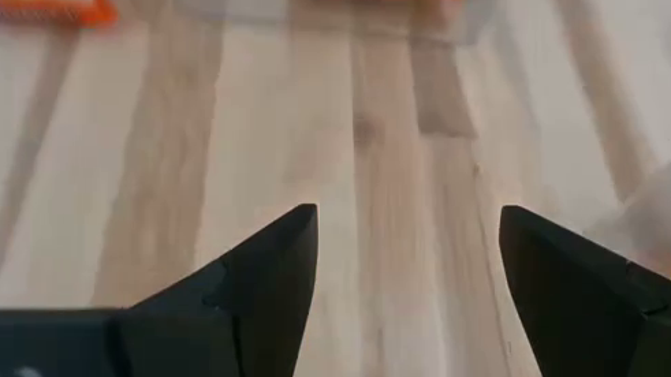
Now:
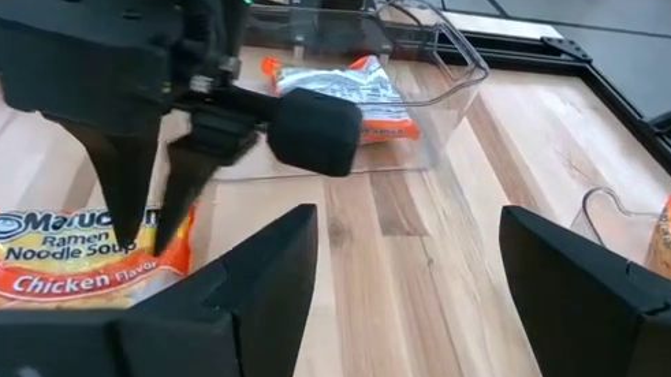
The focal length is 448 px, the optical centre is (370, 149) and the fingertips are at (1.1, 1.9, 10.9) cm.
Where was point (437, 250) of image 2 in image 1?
[486, 157]
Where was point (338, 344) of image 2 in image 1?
[357, 270]
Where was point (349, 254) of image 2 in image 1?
[376, 159]
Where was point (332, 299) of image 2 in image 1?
[354, 215]
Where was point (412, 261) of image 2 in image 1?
[453, 171]
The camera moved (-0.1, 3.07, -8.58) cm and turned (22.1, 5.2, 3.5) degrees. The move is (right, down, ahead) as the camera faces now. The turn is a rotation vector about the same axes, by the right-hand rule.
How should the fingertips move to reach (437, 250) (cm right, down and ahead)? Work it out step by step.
Match in image 1: (486, 157)
Lens distortion: small
With the camera's turn undone = (486, 157) rotated by (-22.1, -5.2, -3.5) degrees = (457, 332)
Parallax in y = 332 - 250 = 82 px
Pixels from centre = 332 - 149 = 183 px
Depth = (focal length * move down - pixels from centre * move ahead) / parallax = (448 * 3.07 - 183 * (-8.58)) / 82 = (1375.36 - (-1570.14)) / 82 = 2945.5 / 82 = 35.9 cm
Right of the camera = (x - centre x) * depth / focal length = (437 - 370) * 35.9 / 448 = 5.4 cm
Down from the camera = (y - centre y) * depth / focal length = (250 - 149) * 35.9 / 448 = 8.1 cm
Offset = (right, down, depth) - fingertips = (5.4, 8.1, 35.9) - (1.1, 1.9, 10.9) = (4.3, 6.2, 25.0) cm
Between the fingers? no
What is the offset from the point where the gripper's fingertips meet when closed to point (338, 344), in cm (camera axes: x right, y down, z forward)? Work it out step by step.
Match in image 1: (357, 270)
Lens distortion: small
With the camera's turn undone = (357, 270) rotated by (-22.1, -5.2, -3.5) degrees = (324, 493)
Parallax in y = 493 - 344 = 149 px
Pixels from centre = 493 - 149 = 344 px
Depth = (focal length * move down - pixels from centre * move ahead) / parallax = (448 * 3.07 - 344 * (-8.58)) / 149 = (1375.36 - (-2951.52)) / 149 = 4326.88 / 149 = 29.0 cm
Right of the camera = (x - centre x) * depth / focal length = (338 - 370) * 29.0 / 448 = -2.1 cm
Down from the camera = (y - centre y) * depth / focal length = (344 - 149) * 29.0 / 448 = 12.6 cm
Offset = (right, down, depth) - fingertips = (-2.1, 12.6, 29.0) - (1.1, 1.9, 10.9) = (-3.2, 10.7, 18.1) cm
Between the fingers? no
